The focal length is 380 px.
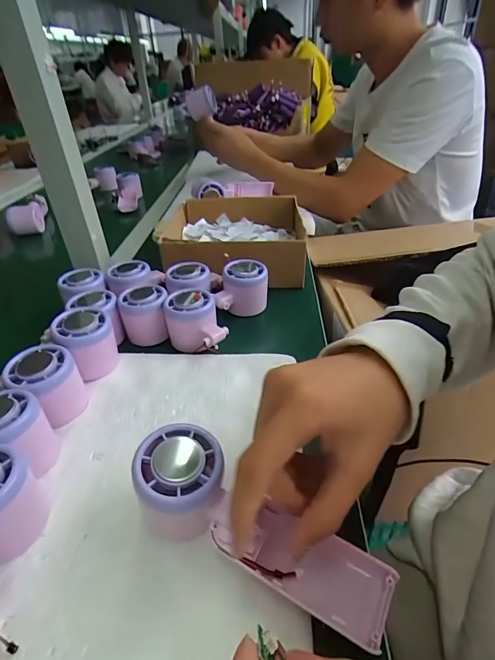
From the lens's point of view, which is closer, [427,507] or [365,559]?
[365,559]

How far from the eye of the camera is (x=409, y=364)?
0.780ft

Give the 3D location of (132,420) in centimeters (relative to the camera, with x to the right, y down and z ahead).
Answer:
(-10.1, 8.0, 33.4)

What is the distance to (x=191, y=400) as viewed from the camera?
0.350m

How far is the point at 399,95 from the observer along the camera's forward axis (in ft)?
2.181

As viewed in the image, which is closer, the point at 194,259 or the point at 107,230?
the point at 194,259

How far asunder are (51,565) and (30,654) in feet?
0.150

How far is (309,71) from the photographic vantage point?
113.1cm

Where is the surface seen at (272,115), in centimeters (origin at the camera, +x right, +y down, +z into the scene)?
(7.4, -63.9, 112.4)

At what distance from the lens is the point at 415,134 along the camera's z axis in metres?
0.673

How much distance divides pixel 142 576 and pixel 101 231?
434mm

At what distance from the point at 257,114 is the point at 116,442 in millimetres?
1142

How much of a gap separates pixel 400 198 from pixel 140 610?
31.77 inches

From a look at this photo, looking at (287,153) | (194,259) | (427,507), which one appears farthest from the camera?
(287,153)

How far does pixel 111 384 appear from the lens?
1.225 feet

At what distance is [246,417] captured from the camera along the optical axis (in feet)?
1.080

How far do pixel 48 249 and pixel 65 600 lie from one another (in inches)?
27.34

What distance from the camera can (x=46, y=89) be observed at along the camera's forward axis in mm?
406

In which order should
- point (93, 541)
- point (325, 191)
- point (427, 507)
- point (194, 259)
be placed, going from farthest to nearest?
point (325, 191)
point (194, 259)
point (427, 507)
point (93, 541)

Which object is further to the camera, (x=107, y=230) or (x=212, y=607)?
(x=107, y=230)

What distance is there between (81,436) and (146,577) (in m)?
0.136

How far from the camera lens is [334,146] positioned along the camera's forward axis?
1092mm

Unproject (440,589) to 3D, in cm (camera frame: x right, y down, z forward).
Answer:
(15.2, 20.4, 29.7)
